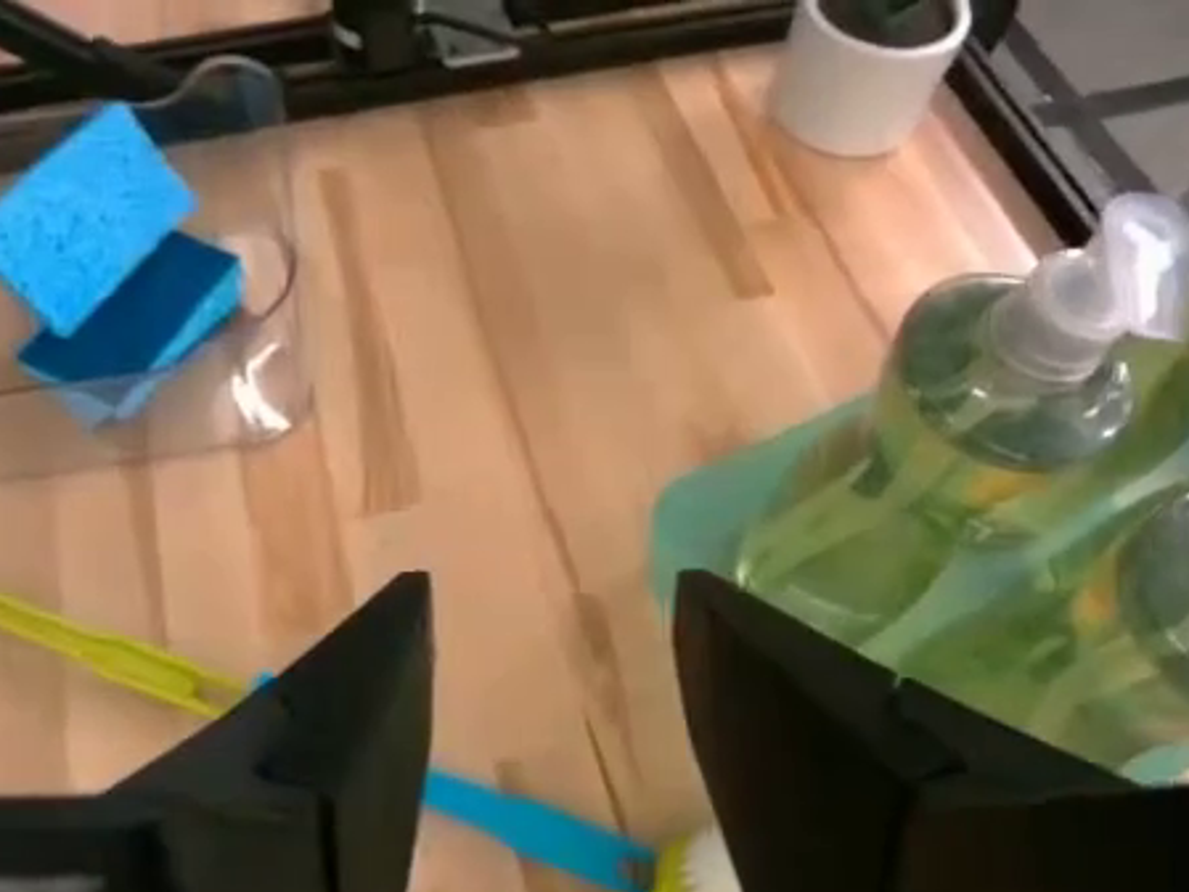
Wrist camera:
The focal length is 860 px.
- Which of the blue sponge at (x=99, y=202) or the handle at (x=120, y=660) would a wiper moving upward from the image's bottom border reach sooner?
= the handle
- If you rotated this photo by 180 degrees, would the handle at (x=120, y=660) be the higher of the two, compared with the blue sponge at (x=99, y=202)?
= yes
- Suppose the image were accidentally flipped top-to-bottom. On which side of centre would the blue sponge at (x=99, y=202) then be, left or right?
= left
